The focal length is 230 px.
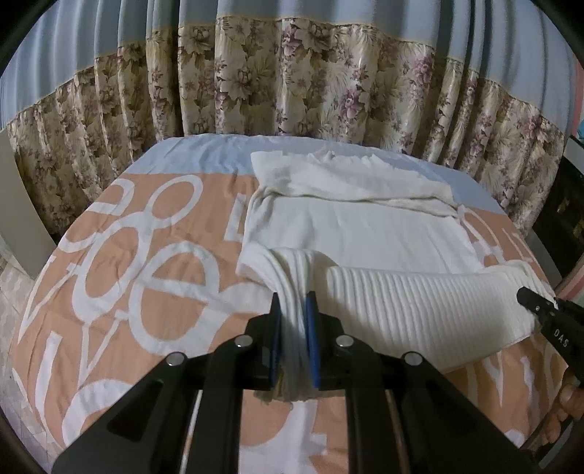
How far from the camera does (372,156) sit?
51.4 cm

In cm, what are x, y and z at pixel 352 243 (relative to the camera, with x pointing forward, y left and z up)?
(28.9, -7.9, -0.5)

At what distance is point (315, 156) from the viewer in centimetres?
47.7

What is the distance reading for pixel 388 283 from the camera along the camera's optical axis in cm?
14.8

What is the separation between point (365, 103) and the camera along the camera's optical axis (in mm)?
608

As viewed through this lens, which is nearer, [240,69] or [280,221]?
[280,221]

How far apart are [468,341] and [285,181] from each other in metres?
0.359

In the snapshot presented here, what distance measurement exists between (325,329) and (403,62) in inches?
33.86

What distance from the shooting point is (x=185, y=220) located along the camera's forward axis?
30.6 cm

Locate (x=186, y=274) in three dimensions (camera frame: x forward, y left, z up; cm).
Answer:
(23.8, 12.2, -4.0)

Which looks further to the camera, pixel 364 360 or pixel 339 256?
pixel 339 256

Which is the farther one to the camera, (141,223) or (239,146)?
(239,146)

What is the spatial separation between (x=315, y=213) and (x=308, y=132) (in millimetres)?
595

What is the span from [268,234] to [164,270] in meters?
0.140

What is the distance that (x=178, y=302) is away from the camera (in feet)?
0.689

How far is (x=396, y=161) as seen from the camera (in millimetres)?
538

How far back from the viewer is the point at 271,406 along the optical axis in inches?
5.71

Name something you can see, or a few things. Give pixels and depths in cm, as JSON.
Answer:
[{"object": "white knit sweater", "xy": [357, 226], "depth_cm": 31.6}, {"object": "orange bed cover", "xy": [146, 277], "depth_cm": 22.6}]
